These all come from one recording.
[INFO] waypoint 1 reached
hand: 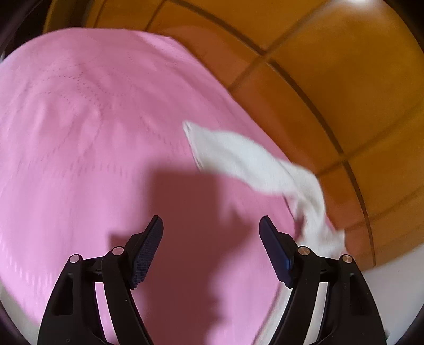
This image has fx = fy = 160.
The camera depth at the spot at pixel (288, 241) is 8.0 cm.
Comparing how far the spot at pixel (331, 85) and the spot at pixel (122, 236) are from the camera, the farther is the spot at pixel (331, 85).
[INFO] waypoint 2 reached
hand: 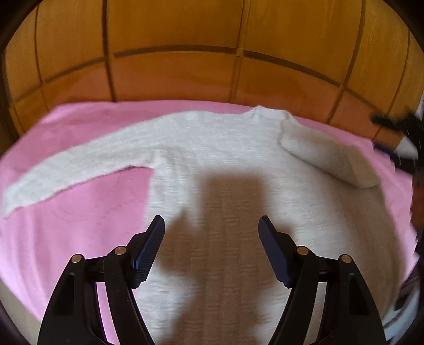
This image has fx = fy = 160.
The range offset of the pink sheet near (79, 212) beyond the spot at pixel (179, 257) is 2.6 cm.
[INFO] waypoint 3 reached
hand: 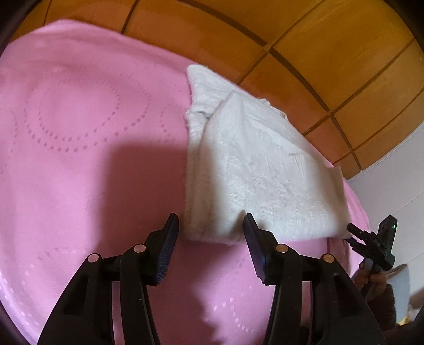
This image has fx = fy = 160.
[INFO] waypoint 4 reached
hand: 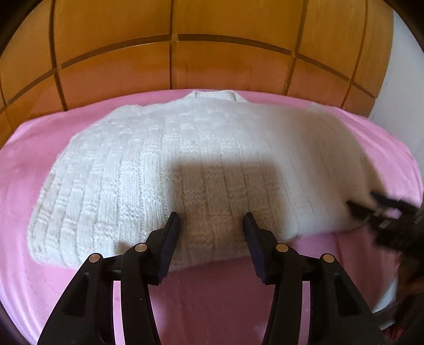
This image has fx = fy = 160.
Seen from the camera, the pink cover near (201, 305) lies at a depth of 9.8 cm.
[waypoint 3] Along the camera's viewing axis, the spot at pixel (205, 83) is 25.2 cm out.
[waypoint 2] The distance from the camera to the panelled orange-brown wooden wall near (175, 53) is 33.2 cm.
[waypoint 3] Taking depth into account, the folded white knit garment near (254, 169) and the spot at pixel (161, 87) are 17.7 cm apart.
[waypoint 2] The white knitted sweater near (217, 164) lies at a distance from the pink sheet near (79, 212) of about 22.0 cm.
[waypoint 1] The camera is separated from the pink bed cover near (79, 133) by 14.7 cm.
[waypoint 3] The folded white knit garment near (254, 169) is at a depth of 18.6 cm.
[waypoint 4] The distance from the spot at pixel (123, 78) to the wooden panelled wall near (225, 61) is 29.5 cm.
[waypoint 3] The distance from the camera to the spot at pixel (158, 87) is 20.3 cm.
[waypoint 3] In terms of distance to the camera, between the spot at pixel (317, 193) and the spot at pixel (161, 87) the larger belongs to the spot at pixel (317, 193).
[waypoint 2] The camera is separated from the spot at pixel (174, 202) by 18.9 cm.
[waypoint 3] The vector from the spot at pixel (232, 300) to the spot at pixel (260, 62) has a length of 52.0 cm.
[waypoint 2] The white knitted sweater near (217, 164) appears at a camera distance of 23.9 cm.
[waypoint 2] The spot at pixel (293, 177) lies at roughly 23.3 cm from the camera.
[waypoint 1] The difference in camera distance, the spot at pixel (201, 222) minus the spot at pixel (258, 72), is -16.1 cm.
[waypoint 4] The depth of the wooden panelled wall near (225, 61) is 38.6 cm.
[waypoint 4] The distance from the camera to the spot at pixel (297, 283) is 4.9 cm.
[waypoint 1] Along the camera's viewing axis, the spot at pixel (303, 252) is 6.9 cm out.
